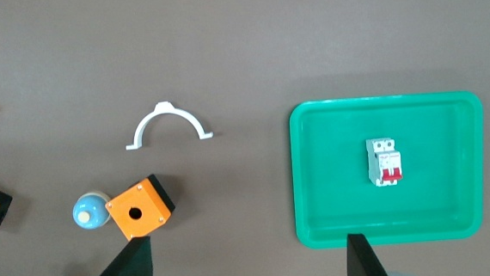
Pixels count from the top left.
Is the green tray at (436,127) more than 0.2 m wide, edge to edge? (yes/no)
Yes.

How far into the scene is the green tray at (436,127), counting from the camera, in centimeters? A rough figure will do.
About 59 cm.

